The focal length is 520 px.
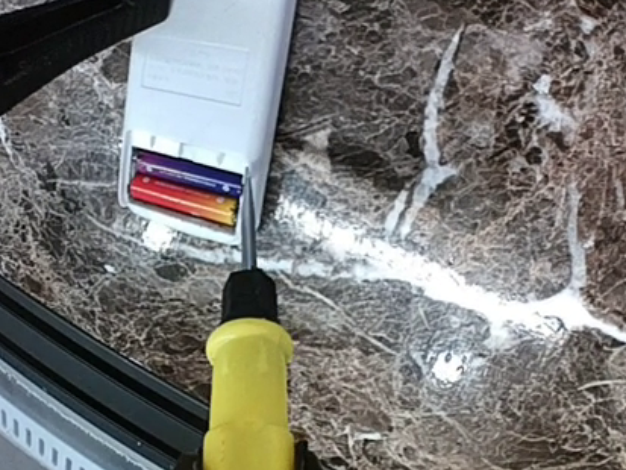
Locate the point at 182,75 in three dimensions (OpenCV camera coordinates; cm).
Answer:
(-4.2, -5.2, 16.0)

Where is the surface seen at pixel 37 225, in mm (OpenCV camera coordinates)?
(-129, -4, 221)

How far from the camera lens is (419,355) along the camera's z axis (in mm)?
188

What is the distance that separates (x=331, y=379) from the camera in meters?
0.20

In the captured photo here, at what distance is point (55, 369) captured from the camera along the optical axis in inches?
9.70

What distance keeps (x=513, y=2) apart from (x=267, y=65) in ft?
0.26

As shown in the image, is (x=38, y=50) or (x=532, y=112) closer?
(x=38, y=50)

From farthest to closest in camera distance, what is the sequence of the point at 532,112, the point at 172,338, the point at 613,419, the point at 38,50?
1. the point at 172,338
2. the point at 613,419
3. the point at 532,112
4. the point at 38,50

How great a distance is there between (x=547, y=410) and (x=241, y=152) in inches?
5.87

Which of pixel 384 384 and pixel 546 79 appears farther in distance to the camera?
pixel 384 384

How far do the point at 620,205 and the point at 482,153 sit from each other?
5.1 cm

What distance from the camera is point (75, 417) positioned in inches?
9.90

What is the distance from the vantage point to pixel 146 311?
217mm

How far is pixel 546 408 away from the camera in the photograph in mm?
180

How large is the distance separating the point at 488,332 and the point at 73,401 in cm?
21.1

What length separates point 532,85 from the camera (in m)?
0.15

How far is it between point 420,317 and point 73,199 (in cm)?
15.2

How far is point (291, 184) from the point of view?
0.18 metres

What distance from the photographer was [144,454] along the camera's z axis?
24.6 centimetres

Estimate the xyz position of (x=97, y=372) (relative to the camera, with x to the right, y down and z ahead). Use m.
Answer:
(-0.105, 0.070, 0.237)

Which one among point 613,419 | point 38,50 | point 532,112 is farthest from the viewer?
point 613,419

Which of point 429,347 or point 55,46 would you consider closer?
point 55,46

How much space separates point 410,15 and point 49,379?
0.25 m
